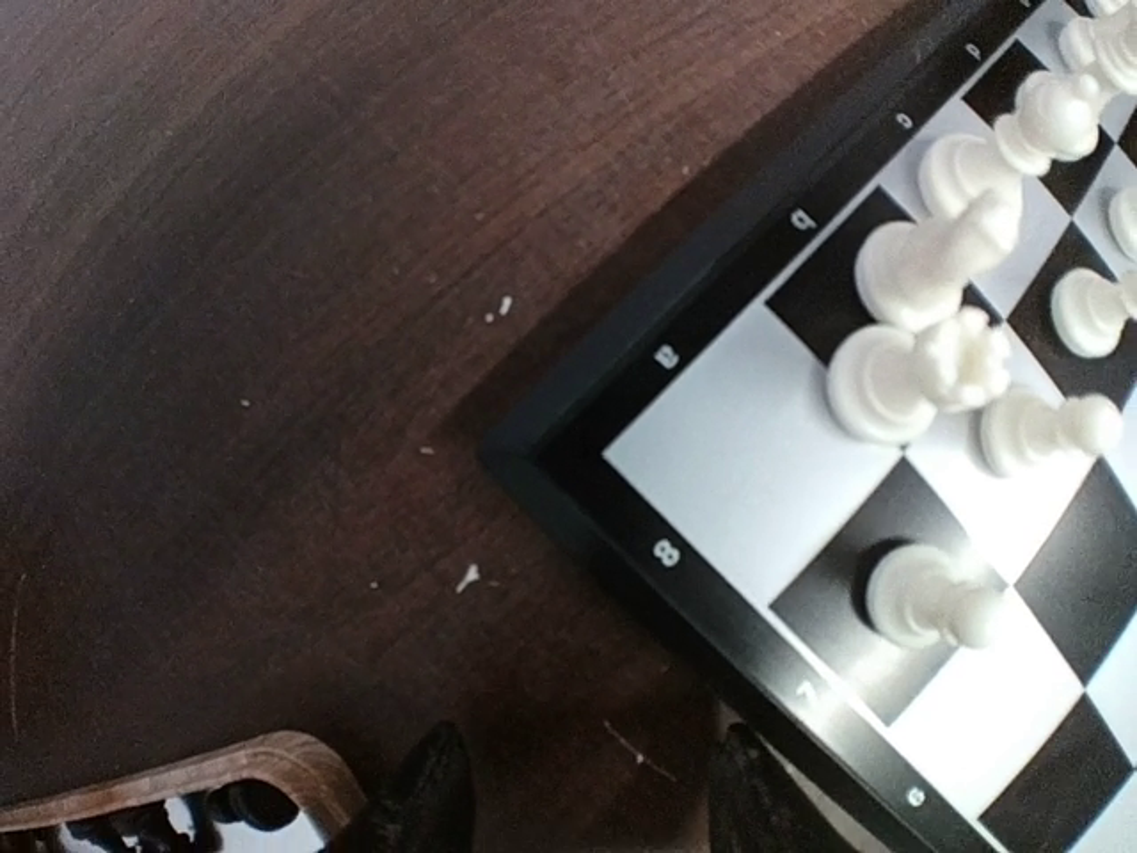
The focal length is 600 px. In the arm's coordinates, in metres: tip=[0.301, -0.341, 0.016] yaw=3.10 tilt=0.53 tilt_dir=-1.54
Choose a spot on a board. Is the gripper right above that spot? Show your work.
Board: pixel (681, 452)
Spot straight below the gripper: (591, 742)
Gap right in the image ≈ 0.014 m
Gap up in the image ≈ 0.051 m
Image right, in the arm's axes = (cos(yaw), sin(yaw)) = (cos(3.10), sin(3.10)) = (-0.999, 0.042)
Image up, in the arm's axes = (-sin(yaw), cos(yaw)) = (-0.042, -0.999)
Move = gap right * image right + gap up * image up = 0.014 * (-0.999, 0.042) + 0.051 * (-0.042, -0.999) = (-0.016, -0.050) m
New position = tip + move = (0.301, -0.341) + (-0.016, -0.050) = (0.285, -0.391) m
Distance to move = sqrt((-0.016)^2 + (-0.050)^2) = 0.052 m
Lined up (within 0.02 m)? 0.052 >= 0.02, so no
